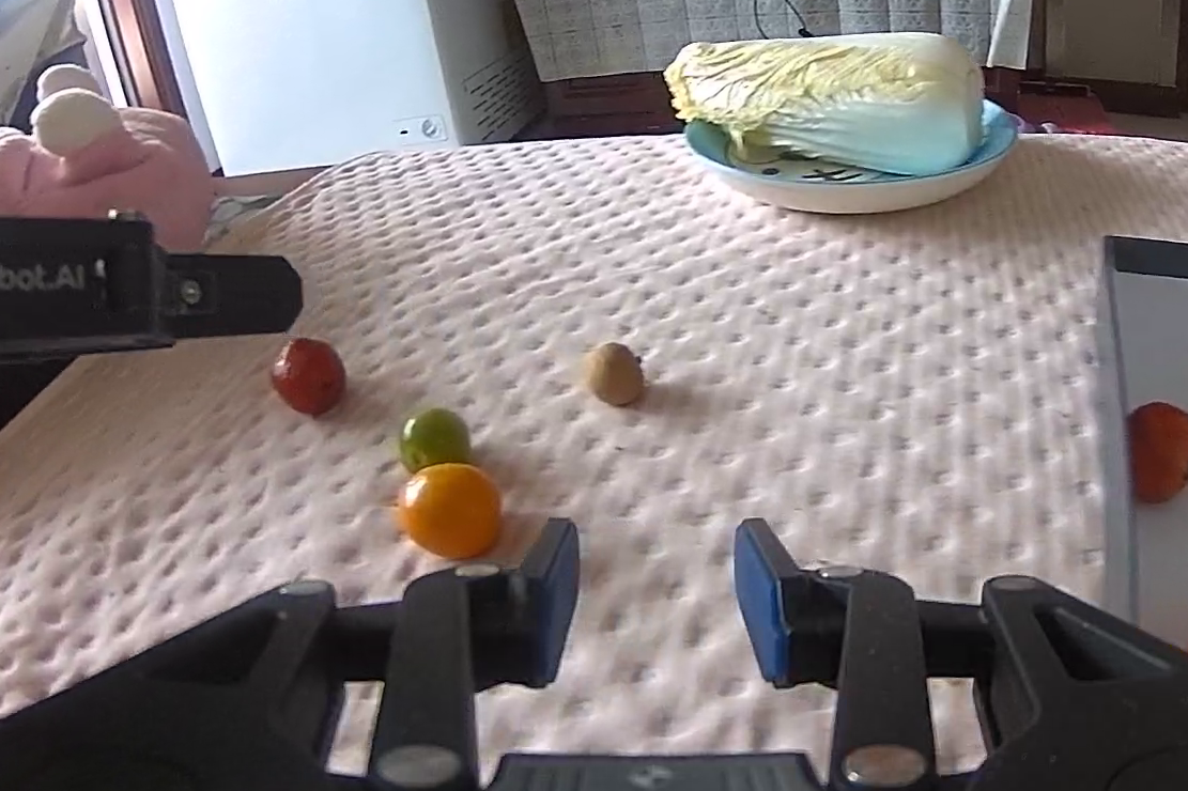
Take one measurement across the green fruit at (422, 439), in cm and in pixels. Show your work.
Actual size: about 2.7 cm
Endpoints: (397, 444), (468, 432)
Apparent size = sqrt((468 - 397)^2 + (444 - 432)^2) = 72 px
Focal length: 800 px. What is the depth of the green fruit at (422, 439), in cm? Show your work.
Depth = focal length * actual size / apparent size = 800 * 2.7 / 72 = 30.0 cm
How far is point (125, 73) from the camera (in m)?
1.860
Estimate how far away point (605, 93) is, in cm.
186.1
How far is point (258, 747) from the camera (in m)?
0.054
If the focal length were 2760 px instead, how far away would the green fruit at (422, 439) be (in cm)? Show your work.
Depth = focal length * actual size / apparent size = 2760 * 2.7 / 72 = 103.5 cm
